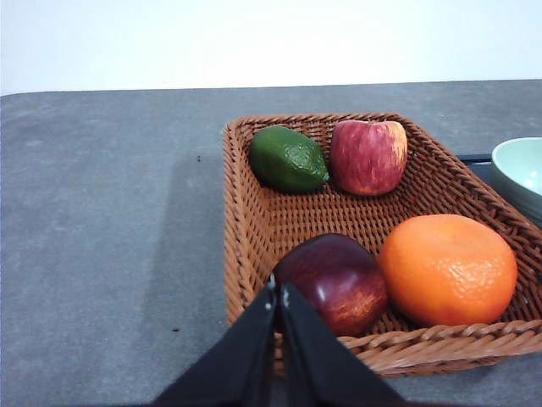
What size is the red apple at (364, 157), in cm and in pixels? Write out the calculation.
Real span ≈ 6.6 cm
Edges: (330, 156), (405, 159)
Span in the image = √((405 - 330)² + (159 - 156)²) = 75 px
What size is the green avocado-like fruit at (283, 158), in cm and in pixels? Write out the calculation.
Real span ≈ 8.0 cm
Edges: (250, 142), (326, 180)
Span in the image = √((326 - 250)² + (180 - 142)²) = 85 px
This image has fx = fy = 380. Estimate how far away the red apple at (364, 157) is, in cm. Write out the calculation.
Distance = focal length × real span / span in the image = 380 × 6.6 / 75 = 33.4 cm
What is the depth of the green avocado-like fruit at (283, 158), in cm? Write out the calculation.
Distance = focal length × real span / span in the image = 380 × 8.0 / 85 = 35.8 cm
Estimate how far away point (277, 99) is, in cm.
64.8
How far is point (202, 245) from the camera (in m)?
0.323
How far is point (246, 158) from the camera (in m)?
0.366
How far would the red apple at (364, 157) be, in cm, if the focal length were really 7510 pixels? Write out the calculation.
Distance = focal length × real span / span in the image = 7510 × 6.6 / 75 = 660.9 cm
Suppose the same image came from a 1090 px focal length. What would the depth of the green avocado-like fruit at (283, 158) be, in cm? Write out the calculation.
Distance = focal length × real span / span in the image = 1090 × 8.0 / 85 = 102.6 cm
